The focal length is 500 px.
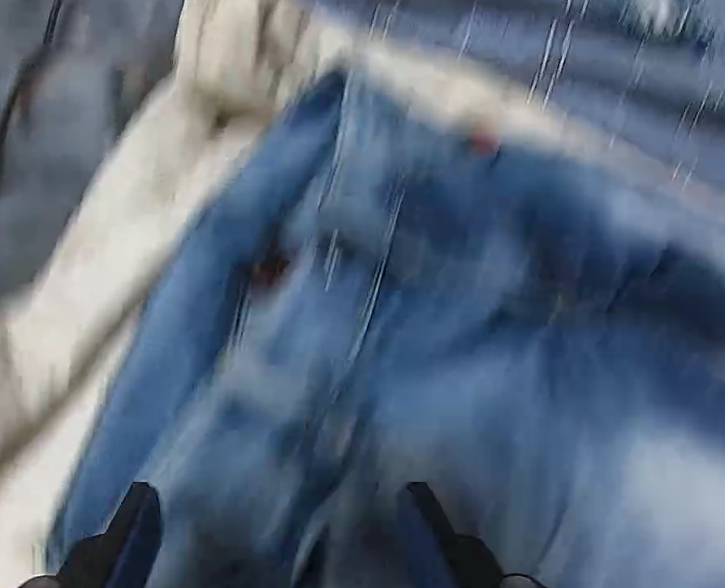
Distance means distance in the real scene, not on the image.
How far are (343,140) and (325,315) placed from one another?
0.144m

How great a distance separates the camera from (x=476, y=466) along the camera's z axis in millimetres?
170

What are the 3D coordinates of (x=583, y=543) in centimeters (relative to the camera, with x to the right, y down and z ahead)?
(9.1, 9.3, 16.4)

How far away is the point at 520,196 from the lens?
230 millimetres

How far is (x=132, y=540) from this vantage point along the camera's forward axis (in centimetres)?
8.0

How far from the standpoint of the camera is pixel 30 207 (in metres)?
0.211

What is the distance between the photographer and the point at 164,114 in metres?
0.278

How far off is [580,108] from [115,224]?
38.9 cm

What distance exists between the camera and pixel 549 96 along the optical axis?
1.315 ft

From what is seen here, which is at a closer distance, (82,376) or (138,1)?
(82,376)

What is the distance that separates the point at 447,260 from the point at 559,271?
57mm

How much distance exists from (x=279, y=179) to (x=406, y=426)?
144 millimetres

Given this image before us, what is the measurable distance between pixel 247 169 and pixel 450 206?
4.03 inches

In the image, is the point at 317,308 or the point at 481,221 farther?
the point at 481,221

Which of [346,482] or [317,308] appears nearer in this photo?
[346,482]

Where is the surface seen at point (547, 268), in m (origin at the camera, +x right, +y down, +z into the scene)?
(0.089, -0.014, 0.228)

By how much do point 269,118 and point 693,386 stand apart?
0.310 metres

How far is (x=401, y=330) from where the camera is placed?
0.692 ft

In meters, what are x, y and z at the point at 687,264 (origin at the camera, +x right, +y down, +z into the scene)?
(0.176, -0.022, 0.227)

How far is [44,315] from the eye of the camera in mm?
196

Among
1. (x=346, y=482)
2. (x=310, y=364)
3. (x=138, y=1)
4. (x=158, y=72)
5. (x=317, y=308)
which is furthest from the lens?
(x=138, y=1)

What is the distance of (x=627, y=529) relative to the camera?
174 millimetres

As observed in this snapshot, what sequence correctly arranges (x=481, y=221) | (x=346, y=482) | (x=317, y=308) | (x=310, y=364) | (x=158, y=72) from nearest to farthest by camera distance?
(x=346, y=482), (x=310, y=364), (x=317, y=308), (x=481, y=221), (x=158, y=72)
